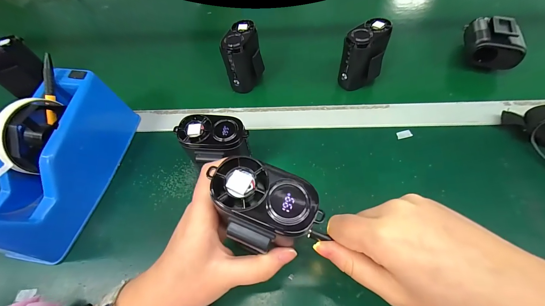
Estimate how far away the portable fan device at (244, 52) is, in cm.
36.8
